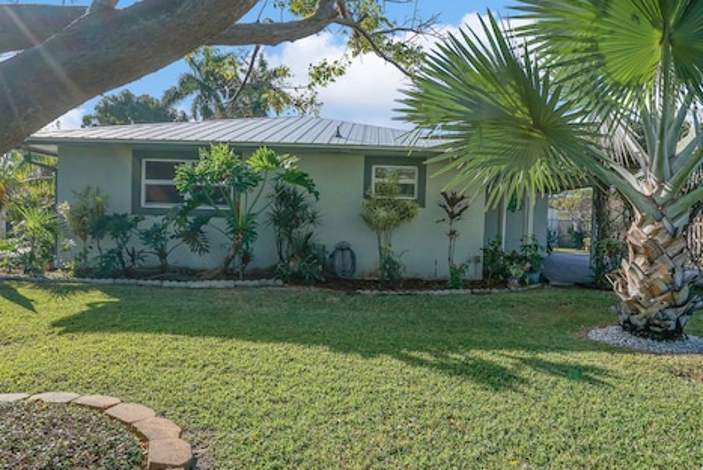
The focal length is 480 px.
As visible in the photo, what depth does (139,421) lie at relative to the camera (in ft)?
11.2

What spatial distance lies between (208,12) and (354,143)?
7.66 metres

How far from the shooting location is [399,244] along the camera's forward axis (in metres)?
10.5

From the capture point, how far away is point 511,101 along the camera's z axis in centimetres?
496

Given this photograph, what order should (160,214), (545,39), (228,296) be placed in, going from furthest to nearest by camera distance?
1. (160,214)
2. (228,296)
3. (545,39)

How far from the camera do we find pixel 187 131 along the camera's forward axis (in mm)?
11674

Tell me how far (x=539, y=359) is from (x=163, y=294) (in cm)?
636

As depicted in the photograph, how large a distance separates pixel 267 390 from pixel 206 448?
3.25 feet

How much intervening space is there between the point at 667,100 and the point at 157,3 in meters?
5.10

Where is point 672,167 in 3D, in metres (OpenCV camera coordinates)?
(4.01, -0.84, 5.66)

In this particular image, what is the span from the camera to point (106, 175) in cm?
1093

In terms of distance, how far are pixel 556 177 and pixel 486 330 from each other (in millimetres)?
2641

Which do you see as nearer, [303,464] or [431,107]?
[303,464]

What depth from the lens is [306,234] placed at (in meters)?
10.3

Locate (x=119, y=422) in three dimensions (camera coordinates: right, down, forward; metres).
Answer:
(-1.57, 1.28, 3.40)

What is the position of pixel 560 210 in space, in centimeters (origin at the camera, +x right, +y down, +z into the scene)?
(1440, -171, 3170)

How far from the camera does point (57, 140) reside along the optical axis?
10305 millimetres

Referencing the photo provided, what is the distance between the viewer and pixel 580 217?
93.1 ft

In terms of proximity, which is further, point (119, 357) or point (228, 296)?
point (228, 296)

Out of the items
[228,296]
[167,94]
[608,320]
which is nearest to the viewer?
[608,320]

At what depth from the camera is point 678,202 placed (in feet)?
18.0

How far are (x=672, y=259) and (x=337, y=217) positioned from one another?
653 cm

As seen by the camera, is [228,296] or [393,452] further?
[228,296]
